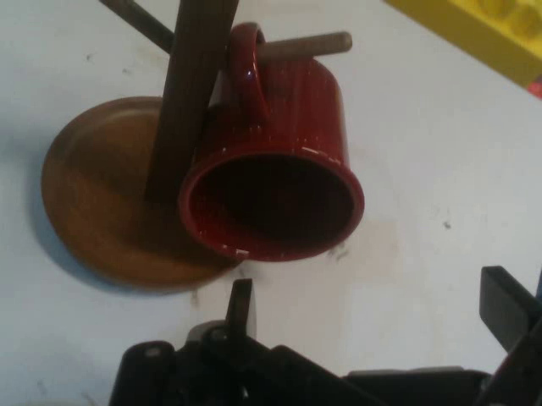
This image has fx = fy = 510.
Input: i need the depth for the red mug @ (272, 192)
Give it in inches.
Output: Roughly 13.1 in.
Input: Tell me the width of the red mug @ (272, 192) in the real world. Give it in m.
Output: Around 0.080 m, I'd say.
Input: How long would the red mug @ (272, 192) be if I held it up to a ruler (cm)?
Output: close to 11.9 cm
